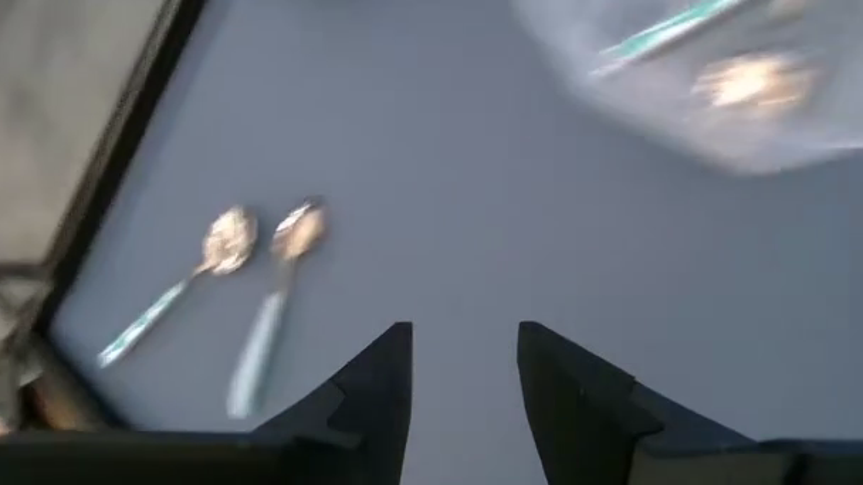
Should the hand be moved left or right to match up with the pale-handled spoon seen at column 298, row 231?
left
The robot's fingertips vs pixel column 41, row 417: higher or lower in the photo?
higher
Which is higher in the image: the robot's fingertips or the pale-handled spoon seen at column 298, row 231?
the pale-handled spoon seen at column 298, row 231
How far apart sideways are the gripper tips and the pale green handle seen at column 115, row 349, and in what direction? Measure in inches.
left by 9.6 in
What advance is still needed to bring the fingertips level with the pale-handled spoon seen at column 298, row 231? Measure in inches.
roughly 7.4 in
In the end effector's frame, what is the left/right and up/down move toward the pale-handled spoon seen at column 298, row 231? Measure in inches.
left by 3.5 in / down by 1.1 in
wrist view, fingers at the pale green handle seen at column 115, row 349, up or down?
down
